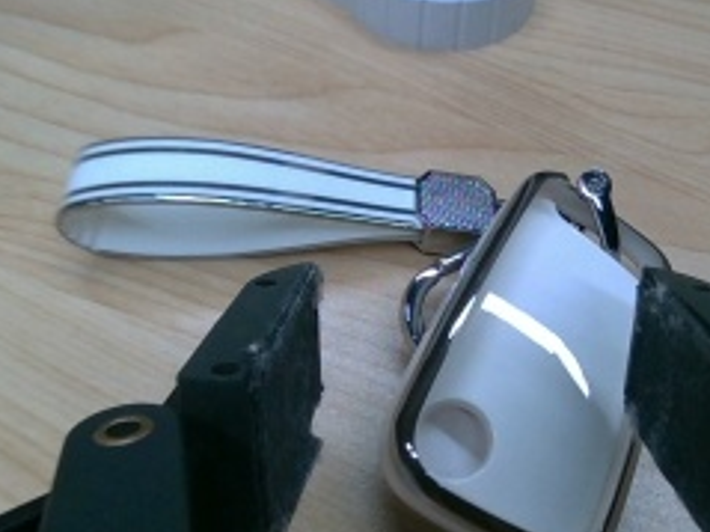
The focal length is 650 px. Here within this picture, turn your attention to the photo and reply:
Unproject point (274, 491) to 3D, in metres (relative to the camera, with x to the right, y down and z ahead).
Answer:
(-0.009, 0.027, 0.076)

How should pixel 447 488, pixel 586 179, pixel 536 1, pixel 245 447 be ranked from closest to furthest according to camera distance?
pixel 245 447, pixel 447 488, pixel 586 179, pixel 536 1

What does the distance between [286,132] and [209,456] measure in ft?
0.35

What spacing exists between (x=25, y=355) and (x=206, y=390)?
7.7 cm

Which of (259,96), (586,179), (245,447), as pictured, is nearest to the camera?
(245,447)

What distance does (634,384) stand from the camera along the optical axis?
0.342ft

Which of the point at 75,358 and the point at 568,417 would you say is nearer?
the point at 568,417

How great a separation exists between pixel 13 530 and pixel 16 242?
9.4 centimetres

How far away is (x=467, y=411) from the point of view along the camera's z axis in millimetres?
103

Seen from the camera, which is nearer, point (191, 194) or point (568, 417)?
point (568, 417)

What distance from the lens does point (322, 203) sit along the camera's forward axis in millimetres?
134

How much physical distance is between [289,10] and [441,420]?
13.9 cm

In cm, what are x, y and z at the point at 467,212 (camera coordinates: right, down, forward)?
(2.4, -1.1, 13.7)

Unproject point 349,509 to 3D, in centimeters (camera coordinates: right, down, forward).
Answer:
(-0.1, 4.2, 11.1)

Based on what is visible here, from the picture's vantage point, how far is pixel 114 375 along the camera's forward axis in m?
0.13

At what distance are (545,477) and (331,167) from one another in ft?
0.25

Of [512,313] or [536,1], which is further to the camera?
[536,1]

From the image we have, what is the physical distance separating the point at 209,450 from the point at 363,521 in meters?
0.05

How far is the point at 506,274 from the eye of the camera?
11.4 cm

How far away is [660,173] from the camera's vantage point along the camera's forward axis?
0.15 m

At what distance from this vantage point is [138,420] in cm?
7.0

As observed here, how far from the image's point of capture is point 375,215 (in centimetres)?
13.5

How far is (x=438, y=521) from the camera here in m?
0.10
